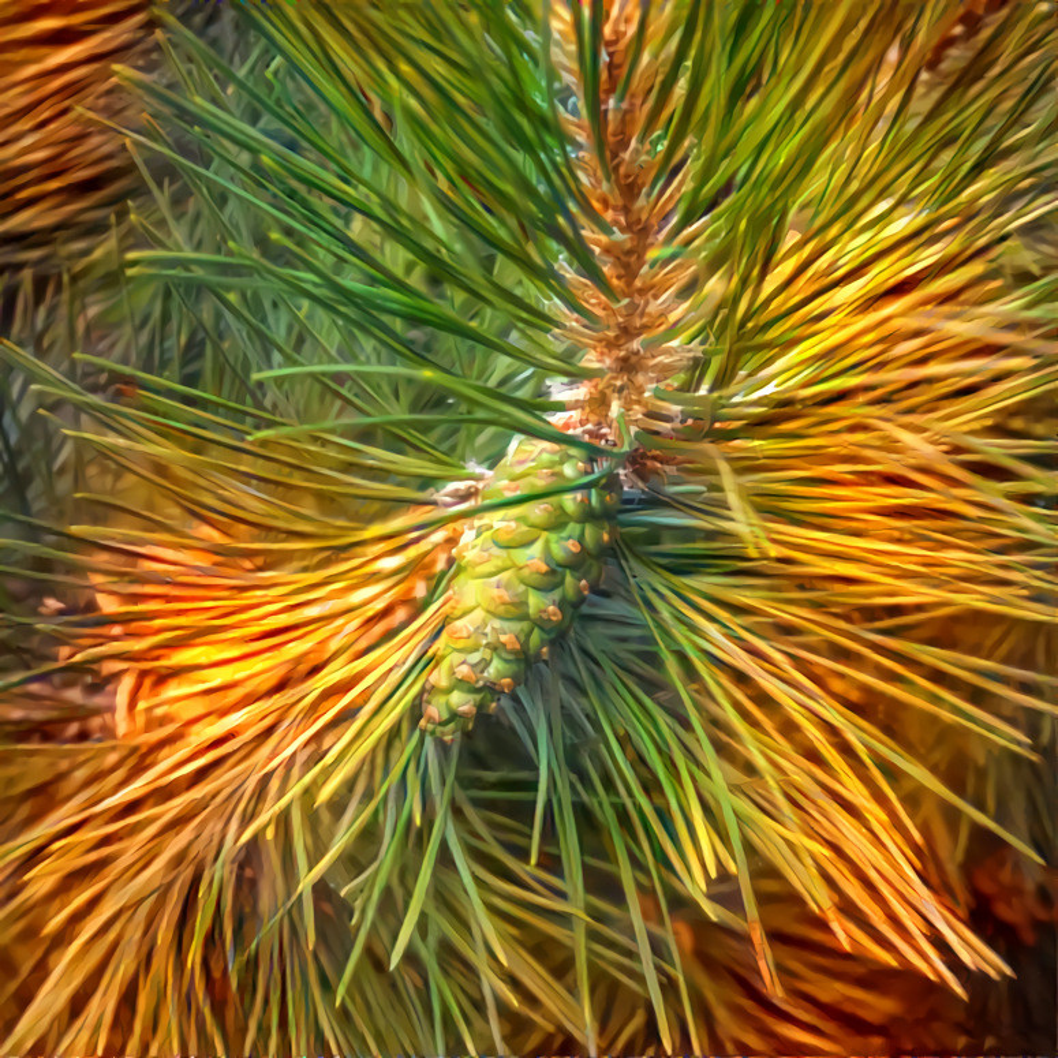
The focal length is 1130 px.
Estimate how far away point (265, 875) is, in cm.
21.6
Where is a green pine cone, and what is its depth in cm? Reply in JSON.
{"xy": [518, 580], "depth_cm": 18.0}
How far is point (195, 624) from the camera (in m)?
0.191
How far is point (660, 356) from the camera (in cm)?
18.0
